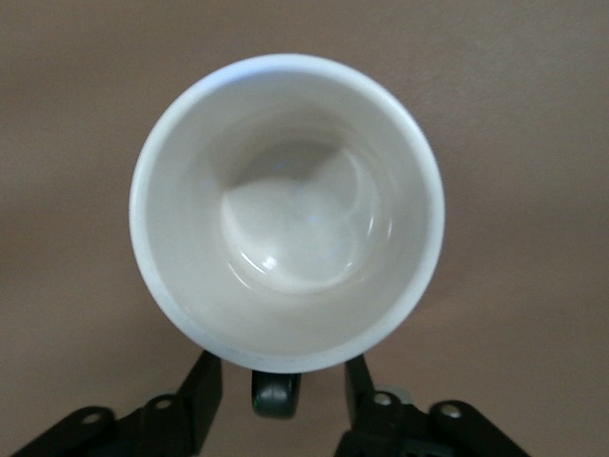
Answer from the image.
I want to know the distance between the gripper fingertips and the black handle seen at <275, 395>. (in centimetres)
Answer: It's 2.3 centimetres.
